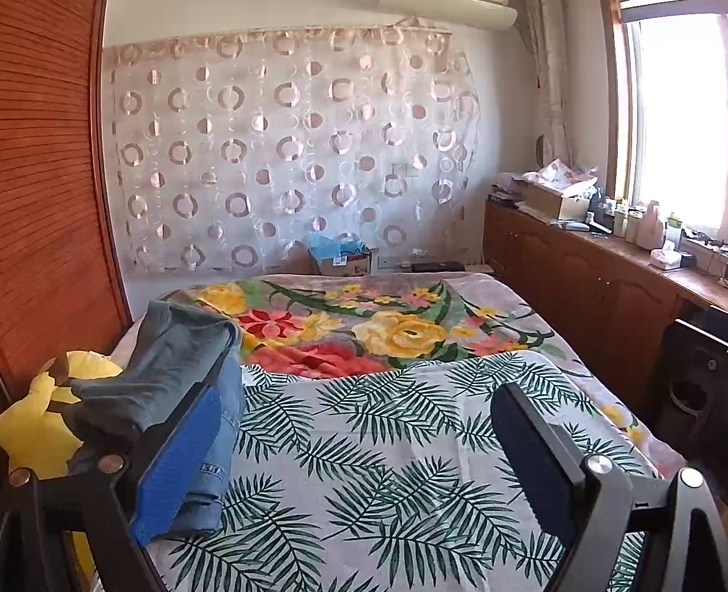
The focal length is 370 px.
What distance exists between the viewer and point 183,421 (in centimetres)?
9.0

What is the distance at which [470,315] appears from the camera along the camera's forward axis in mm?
1323

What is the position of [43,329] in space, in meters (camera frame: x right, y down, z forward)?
(-0.813, 0.088, 0.674)

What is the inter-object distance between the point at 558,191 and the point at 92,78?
213.6 cm

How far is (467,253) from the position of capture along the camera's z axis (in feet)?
7.852

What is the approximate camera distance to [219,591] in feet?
0.796

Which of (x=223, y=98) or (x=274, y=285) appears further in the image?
(x=223, y=98)

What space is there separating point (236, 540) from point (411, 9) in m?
2.433

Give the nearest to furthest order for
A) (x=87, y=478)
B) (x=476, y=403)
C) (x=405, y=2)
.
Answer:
(x=87, y=478)
(x=476, y=403)
(x=405, y=2)

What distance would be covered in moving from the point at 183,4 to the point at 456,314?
2.292 m

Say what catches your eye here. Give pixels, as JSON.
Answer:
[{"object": "yellow cushion", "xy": [37, 427]}]

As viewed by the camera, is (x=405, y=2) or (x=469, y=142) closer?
(x=405, y=2)

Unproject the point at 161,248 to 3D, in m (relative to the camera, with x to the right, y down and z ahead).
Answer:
(-1.242, -0.288, 2.020)

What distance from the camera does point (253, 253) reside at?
2142 mm

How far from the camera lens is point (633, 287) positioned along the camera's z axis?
49.19 inches

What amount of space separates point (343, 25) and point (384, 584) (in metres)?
2.363

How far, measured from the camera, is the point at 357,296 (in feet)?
4.800

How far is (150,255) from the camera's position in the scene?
6.625ft
